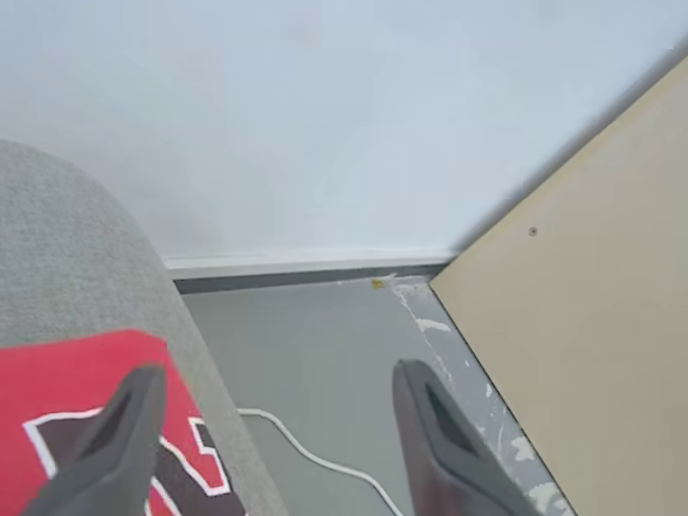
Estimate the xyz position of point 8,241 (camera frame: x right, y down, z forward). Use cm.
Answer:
(-15.8, -0.9, 26.6)

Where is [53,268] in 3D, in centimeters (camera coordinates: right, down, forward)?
(-13.9, 0.4, 27.1)

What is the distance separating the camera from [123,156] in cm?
48.8

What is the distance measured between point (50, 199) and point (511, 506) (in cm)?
30.3

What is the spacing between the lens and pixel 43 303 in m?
0.250

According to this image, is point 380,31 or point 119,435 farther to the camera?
point 380,31

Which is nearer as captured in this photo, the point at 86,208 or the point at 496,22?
the point at 86,208

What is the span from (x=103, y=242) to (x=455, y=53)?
1.346 feet

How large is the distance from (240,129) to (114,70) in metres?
0.127

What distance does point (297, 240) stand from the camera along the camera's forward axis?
28.01 inches

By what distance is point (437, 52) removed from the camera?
581 millimetres

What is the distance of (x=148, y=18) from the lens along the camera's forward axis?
1.362ft

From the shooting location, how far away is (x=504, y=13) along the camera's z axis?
58.7 cm

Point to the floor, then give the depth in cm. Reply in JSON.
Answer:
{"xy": [298, 344], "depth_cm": 87.0}

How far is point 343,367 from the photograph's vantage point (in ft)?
2.970

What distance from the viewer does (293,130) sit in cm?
56.9

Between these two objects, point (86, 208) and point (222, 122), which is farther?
point (222, 122)

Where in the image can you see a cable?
(329, 465)

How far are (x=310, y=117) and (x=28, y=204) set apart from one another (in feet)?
1.033
